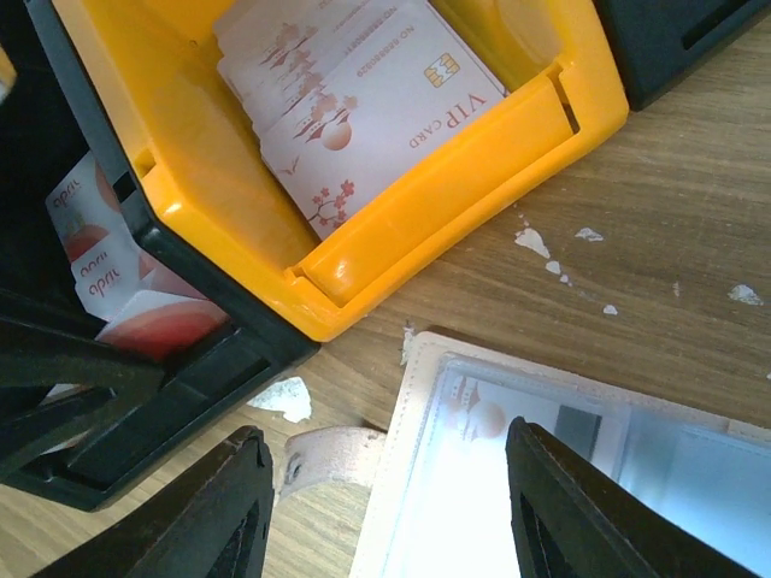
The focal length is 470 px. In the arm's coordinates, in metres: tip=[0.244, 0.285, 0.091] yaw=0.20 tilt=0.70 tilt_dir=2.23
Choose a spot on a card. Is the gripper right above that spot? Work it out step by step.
Card: pixel (411, 89)
Spot straight below the gripper: (466, 413)
Error right in the picture ≈ -0.014 m
Error up in the picture ≈ 0.121 m
Picture right, in the arm's axes = (cos(yaw), sin(yaw)) = (cos(0.20), sin(0.20)) = (0.980, 0.199)
Picture up, in the arm's axes = (-sin(yaw), cos(yaw)) = (-0.199, 0.980)
Move = error right · picture right + error up · picture up = -0.014 · (0.980, 0.199) + 0.121 · (-0.199, 0.980) = (-0.038, 0.116) m
New position = tip + move = (0.244, 0.285) + (-0.038, 0.116) = (0.206, 0.401) m
Distance to move = √((-0.038)² + 0.116²) = 0.122 m
Lined up (within 0.02 m)? 0.122 ≥ 0.02, so no
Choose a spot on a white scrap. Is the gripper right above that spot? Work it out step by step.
White scrap: pixel (287, 396)
Spot straight below the gripper: (466, 413)
Error right in the picture ≈ -0.075 m
Error up in the picture ≈ 0.005 m
Picture right, in the arm's axes = (cos(yaw), sin(yaw)) = (cos(0.20), sin(0.20)) = (0.980, 0.199)
Picture up, in the arm's axes = (-sin(yaw), cos(yaw)) = (-0.199, 0.980)
Move = error right · picture right + error up · picture up = -0.075 · (0.980, 0.199) + 0.005 · (-0.199, 0.980) = (-0.074, -0.010) m
New position = tip + move = (0.244, 0.285) + (-0.074, -0.010) = (0.170, 0.275) m
Distance to move = √((-0.074)² + (-0.010)²) = 0.075 m
Lined up (within 0.02 m)? 0.075 ≥ 0.02, so no
